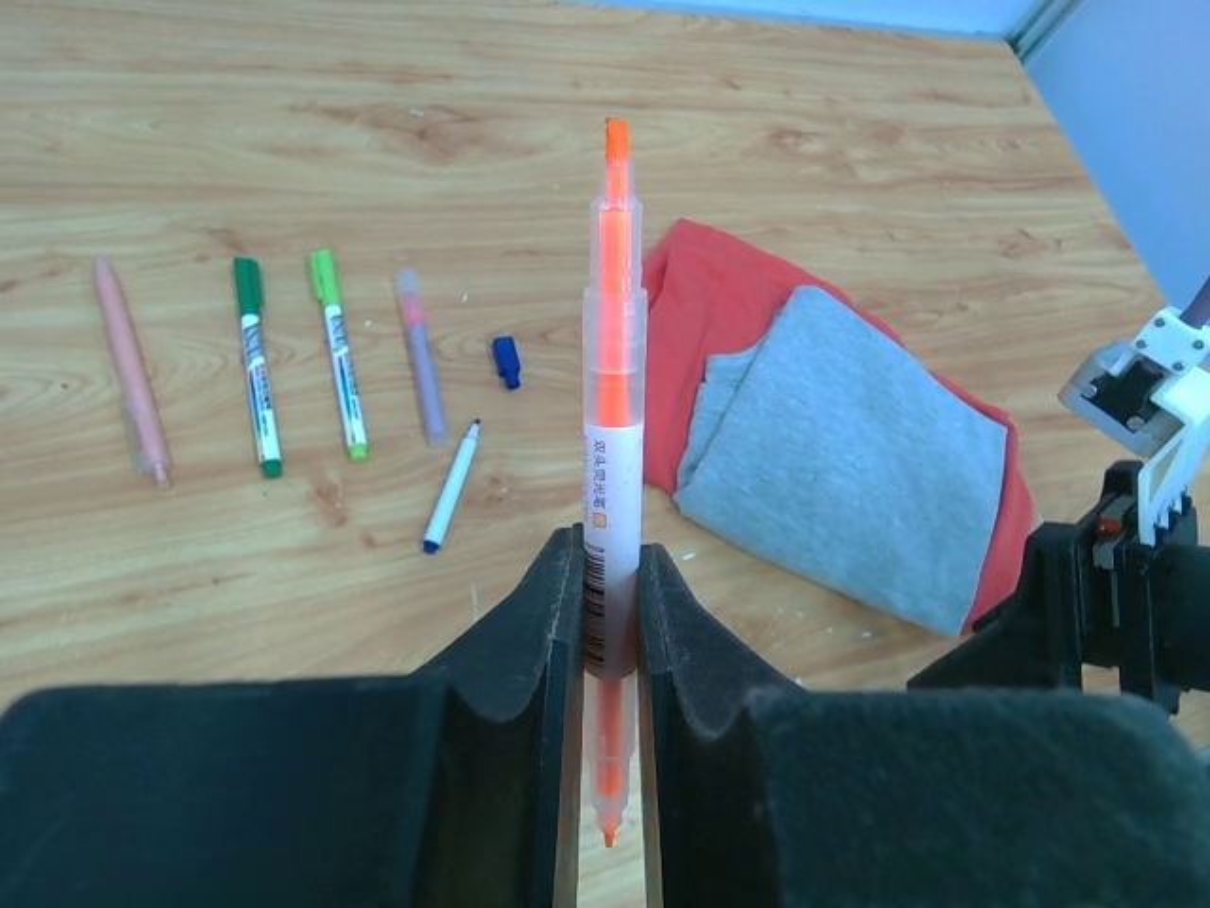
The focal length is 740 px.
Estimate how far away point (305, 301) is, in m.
0.445
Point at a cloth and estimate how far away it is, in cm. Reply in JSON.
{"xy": [825, 464], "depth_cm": 46.3}
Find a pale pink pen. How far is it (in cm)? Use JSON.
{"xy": [144, 430], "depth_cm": 38.0}
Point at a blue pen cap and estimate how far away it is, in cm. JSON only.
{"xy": [505, 354], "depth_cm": 45.9}
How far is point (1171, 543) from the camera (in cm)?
28.5
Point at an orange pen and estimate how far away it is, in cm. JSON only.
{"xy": [615, 297], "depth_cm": 11.1}
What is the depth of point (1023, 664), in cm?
30.0
